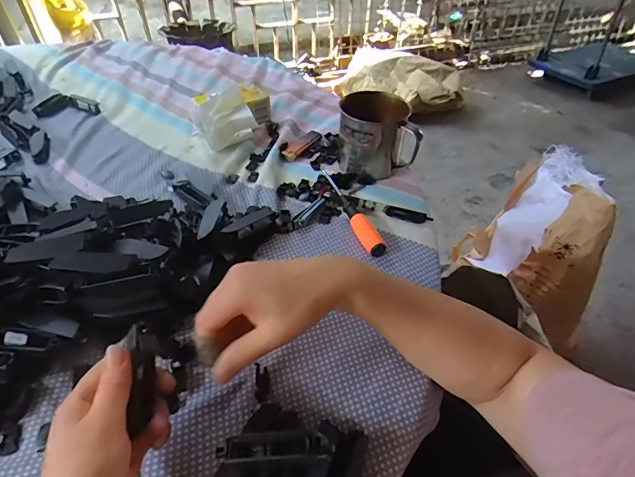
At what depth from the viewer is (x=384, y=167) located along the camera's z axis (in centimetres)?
56.7

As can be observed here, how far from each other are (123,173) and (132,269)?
0.272 metres

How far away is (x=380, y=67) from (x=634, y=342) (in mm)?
1906

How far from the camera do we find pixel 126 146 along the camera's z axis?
625 millimetres

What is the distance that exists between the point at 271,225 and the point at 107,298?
0.634 feet

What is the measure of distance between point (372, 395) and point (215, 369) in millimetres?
138

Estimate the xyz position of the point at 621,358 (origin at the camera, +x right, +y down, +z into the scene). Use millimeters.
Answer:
(992, 390, 1353)

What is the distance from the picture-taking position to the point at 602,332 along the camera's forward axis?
1.392 m

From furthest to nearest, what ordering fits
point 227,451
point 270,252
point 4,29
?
1. point 4,29
2. point 270,252
3. point 227,451

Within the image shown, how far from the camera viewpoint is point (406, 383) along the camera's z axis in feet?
1.186

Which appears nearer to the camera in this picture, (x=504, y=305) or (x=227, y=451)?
(x=227, y=451)

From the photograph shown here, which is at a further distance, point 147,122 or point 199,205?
point 147,122

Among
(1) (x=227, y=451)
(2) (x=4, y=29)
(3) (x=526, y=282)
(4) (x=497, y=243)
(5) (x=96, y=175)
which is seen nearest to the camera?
(1) (x=227, y=451)

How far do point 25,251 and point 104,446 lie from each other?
210 mm

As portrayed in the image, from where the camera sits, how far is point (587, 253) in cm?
80.2

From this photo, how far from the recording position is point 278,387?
0.355m

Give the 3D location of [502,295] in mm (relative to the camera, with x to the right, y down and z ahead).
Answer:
(345, 106, 774)

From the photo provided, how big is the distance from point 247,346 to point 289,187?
29.5cm

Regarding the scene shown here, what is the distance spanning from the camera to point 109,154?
610mm

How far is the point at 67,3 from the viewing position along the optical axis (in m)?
2.169

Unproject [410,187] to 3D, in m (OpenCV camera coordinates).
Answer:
(0.126, -0.070, 0.564)

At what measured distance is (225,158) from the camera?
1.960 feet

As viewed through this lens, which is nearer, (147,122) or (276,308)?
(276,308)
